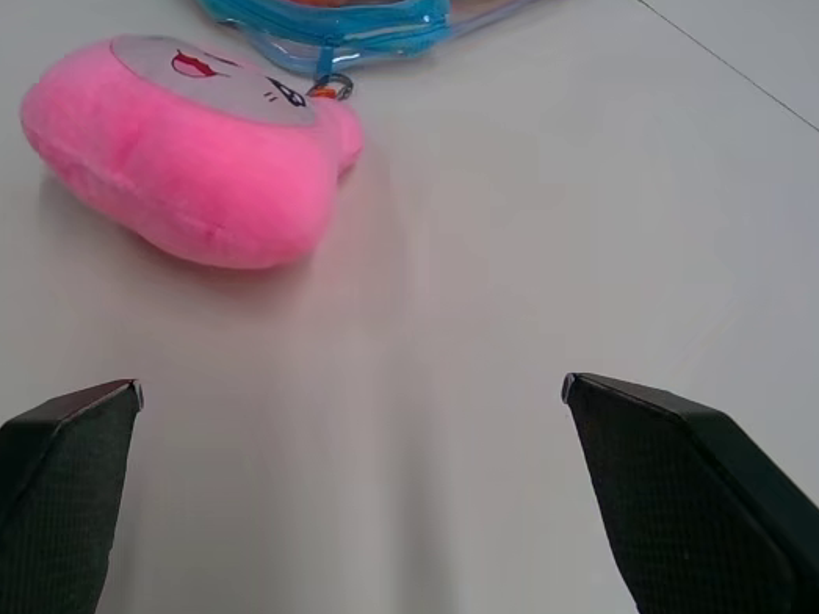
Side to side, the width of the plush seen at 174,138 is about 2.4 in.
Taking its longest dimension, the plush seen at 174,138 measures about 3.5 in.
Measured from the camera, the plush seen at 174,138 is 6.4 in away.
